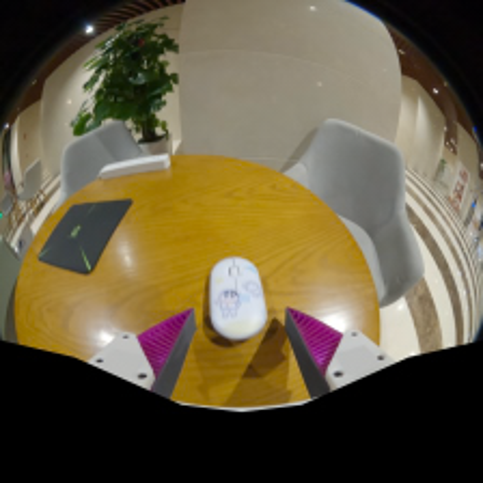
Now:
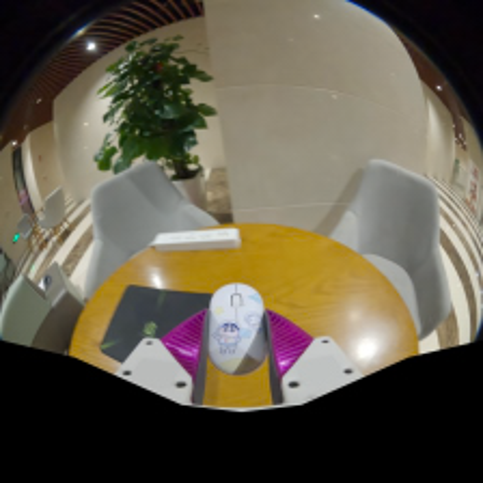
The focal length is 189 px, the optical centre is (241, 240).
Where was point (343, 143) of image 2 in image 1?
[299, 102]
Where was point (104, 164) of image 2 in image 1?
[78, 130]
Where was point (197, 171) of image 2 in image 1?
[164, 136]
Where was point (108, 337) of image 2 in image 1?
[46, 246]
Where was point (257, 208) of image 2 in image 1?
hidden
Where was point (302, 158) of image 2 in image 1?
[255, 113]
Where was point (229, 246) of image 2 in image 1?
[160, 168]
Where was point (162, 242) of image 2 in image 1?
[106, 170]
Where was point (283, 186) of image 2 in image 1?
[234, 139]
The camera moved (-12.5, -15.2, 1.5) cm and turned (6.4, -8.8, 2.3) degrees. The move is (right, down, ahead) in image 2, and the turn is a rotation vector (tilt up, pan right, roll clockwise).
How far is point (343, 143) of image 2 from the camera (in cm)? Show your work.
In image 1: (299, 102)
Lens distortion: too large to triangulate
Depth by eye ≈ 74.6 cm
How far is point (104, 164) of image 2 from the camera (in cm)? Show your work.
In image 1: (78, 130)
Lens distortion: too large to triangulate
Depth by eye ≈ 122.9 cm
